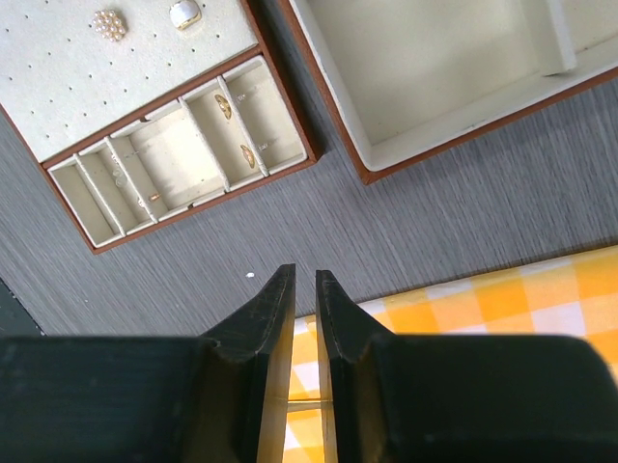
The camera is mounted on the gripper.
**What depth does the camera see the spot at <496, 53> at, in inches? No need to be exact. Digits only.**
7

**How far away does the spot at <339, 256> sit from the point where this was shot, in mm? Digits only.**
233

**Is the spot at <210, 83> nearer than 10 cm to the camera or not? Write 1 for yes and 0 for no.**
0

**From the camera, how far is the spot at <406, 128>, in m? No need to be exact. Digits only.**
0.20

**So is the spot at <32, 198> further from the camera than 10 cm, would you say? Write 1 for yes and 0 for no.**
1

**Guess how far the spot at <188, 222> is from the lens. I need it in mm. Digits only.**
243

